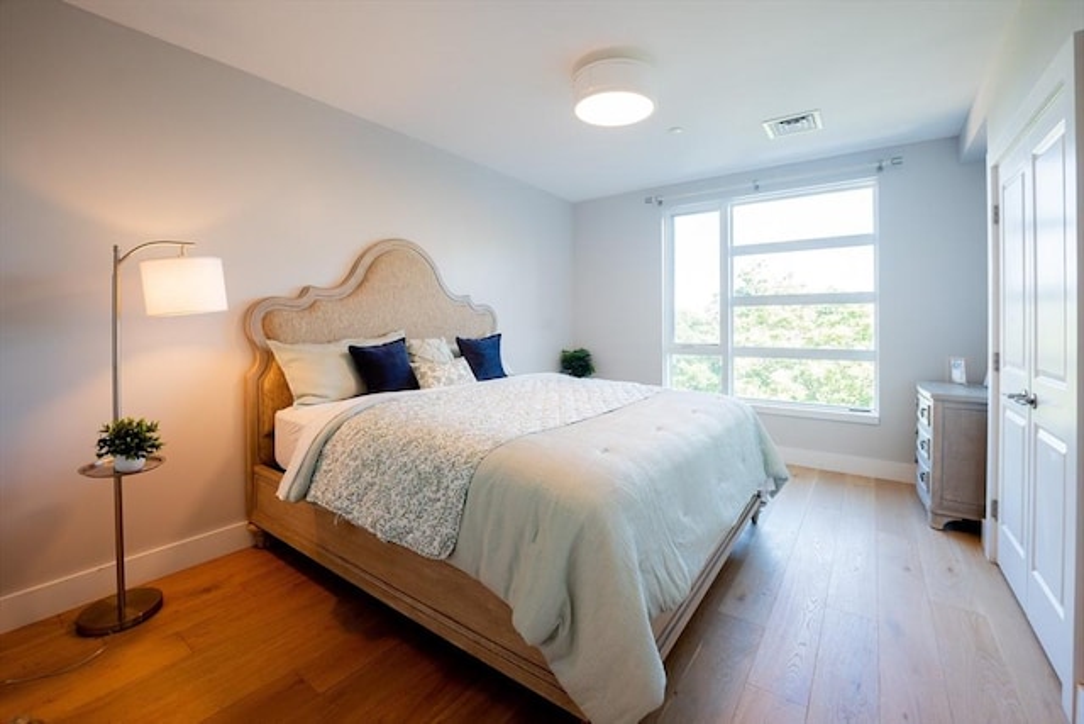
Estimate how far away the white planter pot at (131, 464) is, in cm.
183.5
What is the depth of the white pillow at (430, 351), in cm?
302.9
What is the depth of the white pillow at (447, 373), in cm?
284.4
